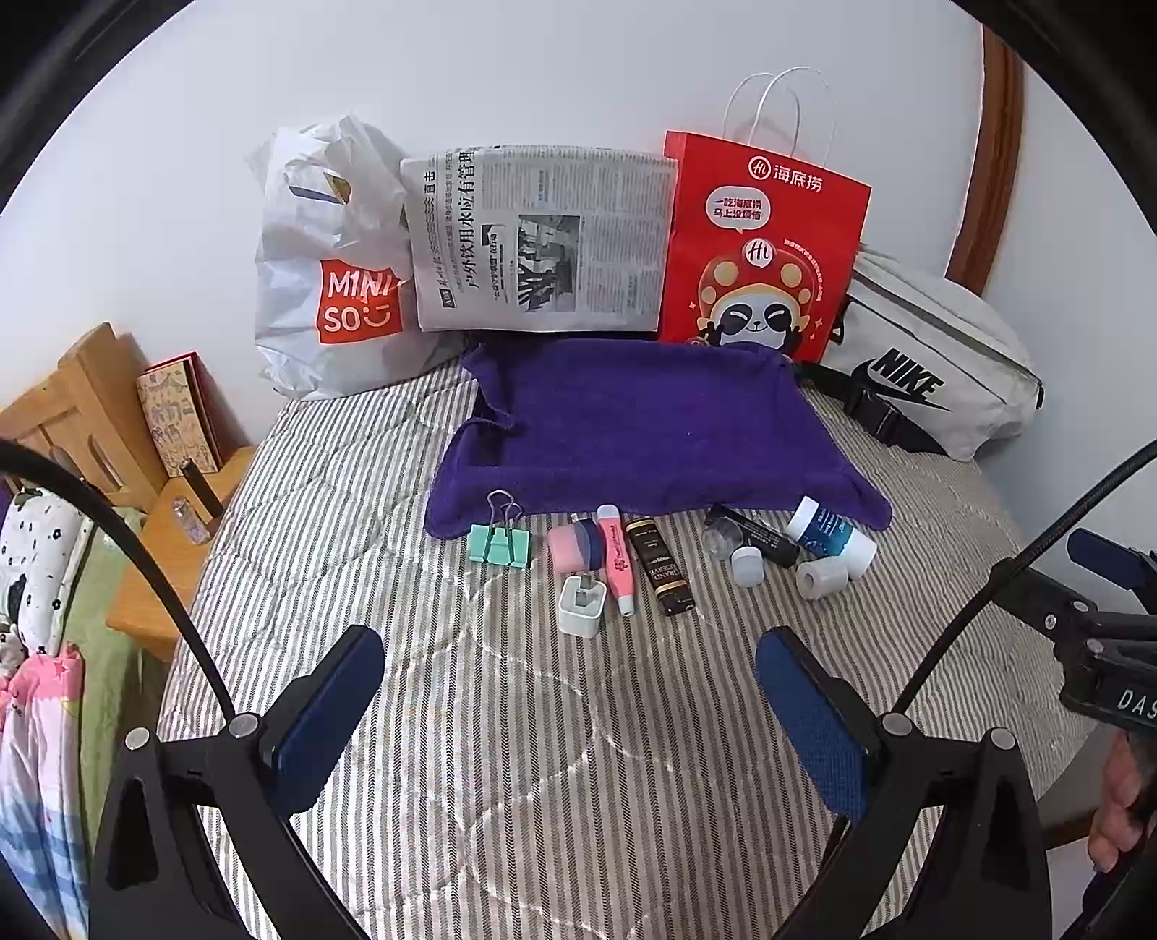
> To reach the pink-and-blue eraser at (575,547), which way would the red panda bag at (760,246) need to slide across the image, right or left?
left
> To get to the white Nike pouch at (933,369), does the green binder clip at (500,543) need to travel up or down in the frame?
up
> Taking the dark brown tube at (660,566) as the fixed target, in which direction, right or left, must the white Nike pouch at (933,369) travel within the frame?
left
> To end up at the blue-and-white bottle at (832,539), should the purple towel at (644,434) be nudged left or right?
right
> camera-relative depth of the white charger plug at (583,606) versus the purple towel at (644,434): farther or closer?
closer
> On the screen, to get to the newspaper at (543,239), which vertical direction does the small white cap at (747,566) need to take?
up
> Is the Miniso bag at (333,275) located up or down from the dark brown tube at (660,566), as seen in the picture?
up
